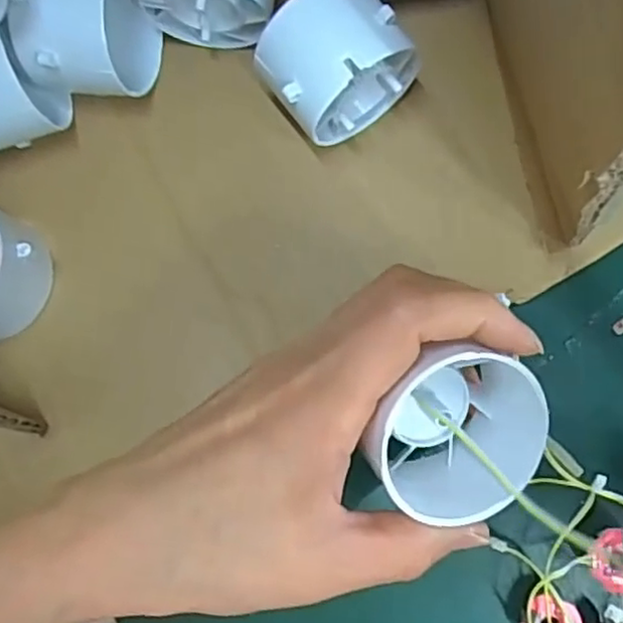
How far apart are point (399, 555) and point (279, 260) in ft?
0.39

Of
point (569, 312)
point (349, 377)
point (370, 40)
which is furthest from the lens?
point (569, 312)

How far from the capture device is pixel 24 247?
0.797 feet

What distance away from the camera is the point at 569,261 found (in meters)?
0.25

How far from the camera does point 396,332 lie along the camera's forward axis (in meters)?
0.16

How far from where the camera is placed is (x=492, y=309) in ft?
0.56

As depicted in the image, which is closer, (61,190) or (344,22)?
(344,22)

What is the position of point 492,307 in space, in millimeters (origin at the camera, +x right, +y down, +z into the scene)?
(46, -1, 171)

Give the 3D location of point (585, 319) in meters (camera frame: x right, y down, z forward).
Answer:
(0.105, 0.003, 0.253)

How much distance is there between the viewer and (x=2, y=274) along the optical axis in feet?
0.77

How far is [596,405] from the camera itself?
0.25m

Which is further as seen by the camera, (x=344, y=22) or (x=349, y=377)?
(x=344, y=22)

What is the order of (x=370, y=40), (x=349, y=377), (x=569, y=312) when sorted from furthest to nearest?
(x=569, y=312) > (x=370, y=40) > (x=349, y=377)

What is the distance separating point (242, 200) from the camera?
0.872 feet

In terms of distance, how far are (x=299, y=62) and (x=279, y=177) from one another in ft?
0.17

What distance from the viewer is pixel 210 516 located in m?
0.17

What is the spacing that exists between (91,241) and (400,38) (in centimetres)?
14.1

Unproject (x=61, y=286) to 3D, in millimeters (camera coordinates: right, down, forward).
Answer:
(-96, -10, 267)

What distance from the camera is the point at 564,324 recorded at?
0.832 ft

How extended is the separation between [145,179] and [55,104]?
4.5 centimetres

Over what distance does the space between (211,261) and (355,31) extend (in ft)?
0.33

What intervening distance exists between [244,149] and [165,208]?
0.04 m

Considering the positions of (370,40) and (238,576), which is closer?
(238,576)
